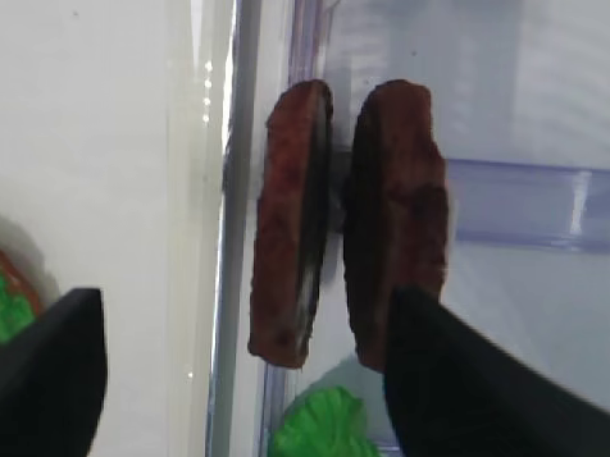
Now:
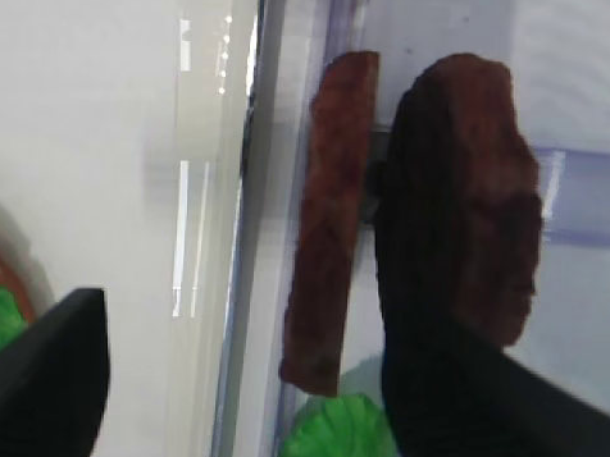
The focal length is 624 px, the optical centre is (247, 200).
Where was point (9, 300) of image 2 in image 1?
[25, 306]
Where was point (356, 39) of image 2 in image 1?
[319, 73]
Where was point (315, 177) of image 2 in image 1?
[268, 179]
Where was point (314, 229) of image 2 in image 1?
[267, 221]
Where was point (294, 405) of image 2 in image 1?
[282, 403]
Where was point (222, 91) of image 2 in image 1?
[206, 119]
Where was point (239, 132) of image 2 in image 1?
[222, 156]
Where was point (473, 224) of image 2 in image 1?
[393, 211]
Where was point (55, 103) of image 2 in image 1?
[65, 135]
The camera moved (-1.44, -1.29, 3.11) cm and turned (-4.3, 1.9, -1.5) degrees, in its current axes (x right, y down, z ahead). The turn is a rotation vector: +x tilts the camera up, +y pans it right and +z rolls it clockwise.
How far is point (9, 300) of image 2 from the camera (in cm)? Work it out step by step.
Match in image 1: (25, 306)
Lens distortion: small
With the camera's turn undone = (25, 306) rotated by (4.3, -1.9, 1.5) degrees = (2, 253)
Parallax in y = 253 - 300 = -47 px
Pixels from centre = 253 - 200 = 53 px
Depth = (focal length * move down - pixels from centre * move ahead) / parallax = (624 * (-1.29) - 53 * 3.11) / (-47) = (-804.96 - 164.83) / (-47) = -969.79 / (-47) = 20.6 cm
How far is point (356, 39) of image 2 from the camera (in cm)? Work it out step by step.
Match in image 1: (319, 73)
Lens distortion: small
With the camera's turn undone = (319, 73) rotated by (4.3, -1.9, 1.5) degrees = (303, 26)
Parallax in x = 303 - 356 = -53 px
Pixels from centre = 303 - 247 = 56 px
Depth = (focal length * move right - pixels from centre * move ahead) / parallax = (624 * (-1.44) - 56 * 3.11) / (-53) = (-898.56 - 174.16) / (-53) = -1072.72 / (-53) = 20.2 cm
